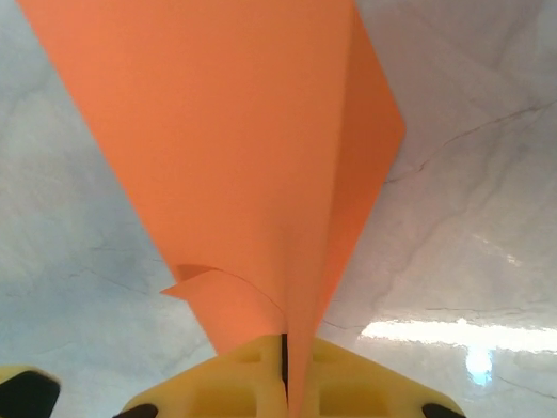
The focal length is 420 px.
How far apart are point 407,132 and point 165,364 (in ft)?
0.644

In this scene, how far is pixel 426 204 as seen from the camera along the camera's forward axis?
143mm

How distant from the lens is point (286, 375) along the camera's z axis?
0.236 feet

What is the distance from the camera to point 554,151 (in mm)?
118

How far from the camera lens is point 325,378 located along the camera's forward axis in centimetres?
7.1

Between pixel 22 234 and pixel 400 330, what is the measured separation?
28.7 centimetres

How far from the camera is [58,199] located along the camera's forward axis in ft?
0.903

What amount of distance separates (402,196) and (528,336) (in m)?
0.060

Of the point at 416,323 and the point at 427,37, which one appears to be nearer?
the point at 427,37

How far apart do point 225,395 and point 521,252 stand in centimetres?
10.4

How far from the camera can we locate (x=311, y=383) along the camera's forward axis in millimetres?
70

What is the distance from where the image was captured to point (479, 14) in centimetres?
12.0

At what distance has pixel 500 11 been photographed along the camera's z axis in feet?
0.384

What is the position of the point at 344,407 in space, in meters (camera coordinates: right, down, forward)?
(0.011, 0.034, 0.072)

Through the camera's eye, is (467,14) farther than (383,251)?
No

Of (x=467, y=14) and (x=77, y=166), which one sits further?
(x=77, y=166)

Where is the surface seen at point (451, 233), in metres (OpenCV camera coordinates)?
(0.058, 0.008, 0.140)
